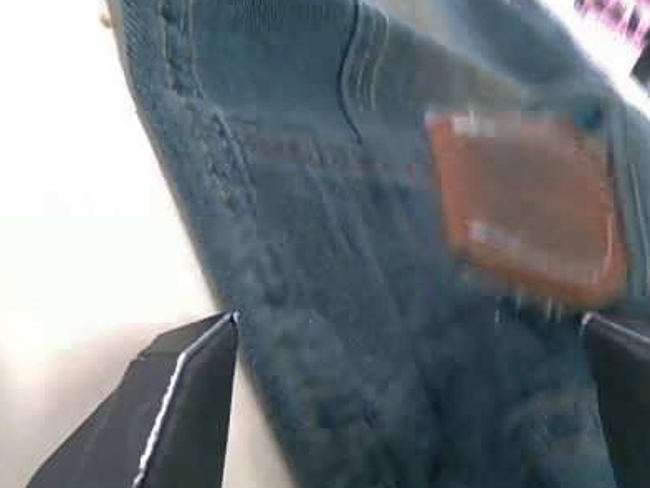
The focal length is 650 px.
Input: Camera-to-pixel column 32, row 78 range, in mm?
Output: 128 mm.
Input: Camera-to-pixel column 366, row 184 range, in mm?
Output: 166 mm.
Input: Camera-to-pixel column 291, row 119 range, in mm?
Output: 166 mm.
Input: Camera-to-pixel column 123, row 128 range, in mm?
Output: 134 mm.
